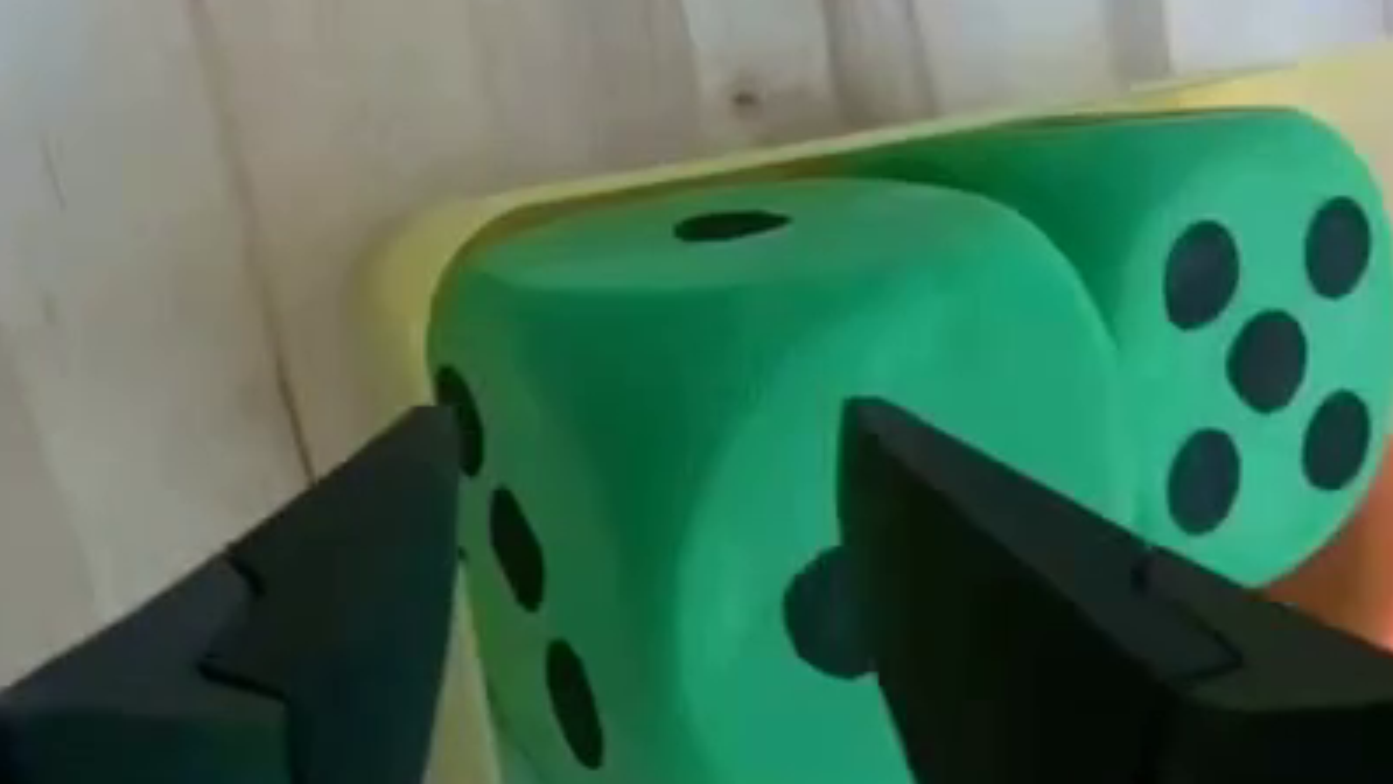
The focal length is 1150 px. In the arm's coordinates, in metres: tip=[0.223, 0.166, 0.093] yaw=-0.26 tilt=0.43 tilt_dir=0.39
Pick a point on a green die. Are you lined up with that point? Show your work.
Green die: at (1212, 211)
Spot straight below the gripper: (598, 422)
Gap right in the picture ~ 0.105 m
Gap up in the picture ~ 0.023 m
Picture right, in the arm's axes = (cos(yaw), sin(yaw)) = (cos(-0.26), sin(-0.26)) = (0.966, -0.257)
Picture up, in the arm's axes = (-sin(yaw), cos(yaw)) = (0.257, 0.966)
Move = gap right * picture right + gap up * picture up = 0.105 * (0.966, -0.257) + 0.023 * (0.257, 0.966) = (0.107, -0.005) m
New position = tip + move = (0.223, 0.166) + (0.107, -0.005) = (0.330, 0.161) m
Distance to move = sqrt(0.107**2 + (-0.005)**2) = 0.107 m
Lined up (within 0.02 m)? 0.107 >= 0.02, so no
